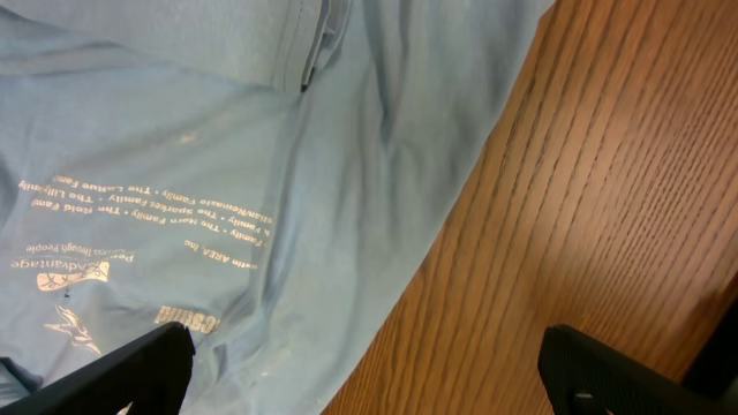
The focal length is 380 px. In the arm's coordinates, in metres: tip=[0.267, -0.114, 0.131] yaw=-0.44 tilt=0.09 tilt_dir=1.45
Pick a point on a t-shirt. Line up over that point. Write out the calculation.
T-shirt: at (226, 205)
Where the gripper would land: (373, 186)
Gap right in the image ≈ -0.093 m
Gap up in the image ≈ -0.015 m
Image right, in the arm's axes = (cos(yaw), sin(yaw)) = (cos(-0.44), sin(-0.44)) = (0.905, -0.426)
Image up, in the arm's axes = (-sin(yaw), cos(yaw)) = (0.426, 0.905)
Move = gap right * image right + gap up * image up = -0.093 * (0.905, -0.426) + (-0.015) * (0.426, 0.905) = (-0.091, 0.026) m
Goal = tip + move = (0.267, -0.114) + (-0.091, 0.026) = (0.176, -0.088) m
Length of the move = sqrt((-0.091)^2 + 0.026^2) = 0.095 m
Lined up before moving (within 0.02 m)? 0.095 >= 0.02, so no
